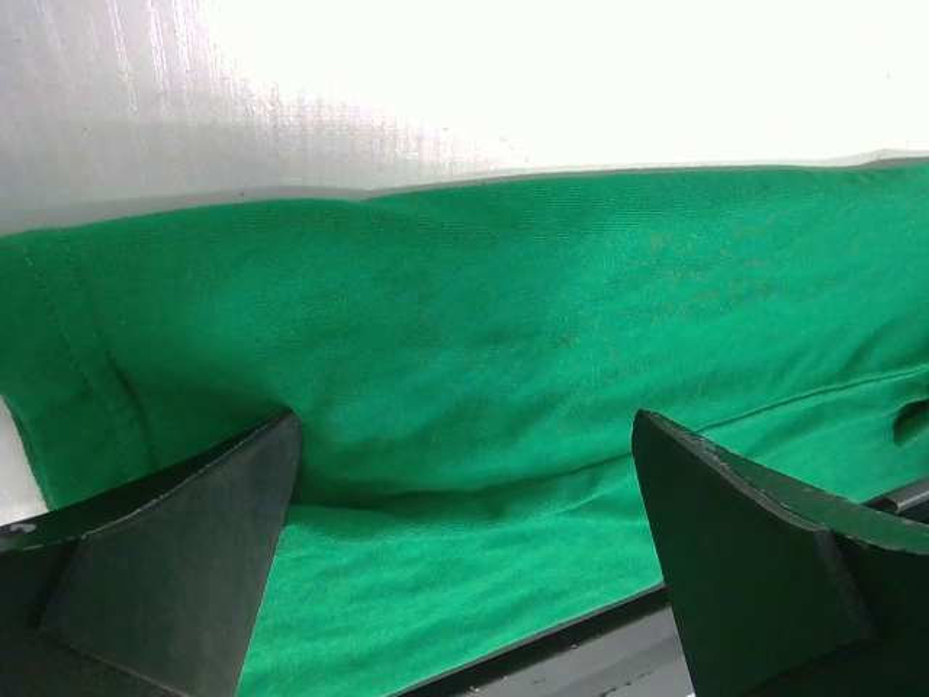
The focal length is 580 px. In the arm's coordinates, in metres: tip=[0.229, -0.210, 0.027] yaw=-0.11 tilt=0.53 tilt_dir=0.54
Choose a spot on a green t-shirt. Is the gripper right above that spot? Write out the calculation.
Green t-shirt: pixel (466, 341)
Going straight down, the gripper lands at: (419, 386)
Gap right in the image ≈ 0.014 m
Gap up in the image ≈ 0.012 m
Image right, in the arm's axes = (cos(yaw), sin(yaw)) = (cos(-0.11), sin(-0.11)) = (0.994, -0.110)
Image up, in the arm's axes = (-sin(yaw), cos(yaw)) = (0.110, 0.994)
Move = gap right · image right + gap up · image up = 0.014 · (0.994, -0.110) + 0.012 · (0.110, 0.994) = (0.015, 0.010) m
Goal = tip + move = (0.229, -0.210) + (0.015, 0.010) = (0.244, -0.200) m
Distance to move = √(0.015² + 0.010²) = 0.018 m
Lined up (within 0.02 m)? 0.018 < 0.02, so yes
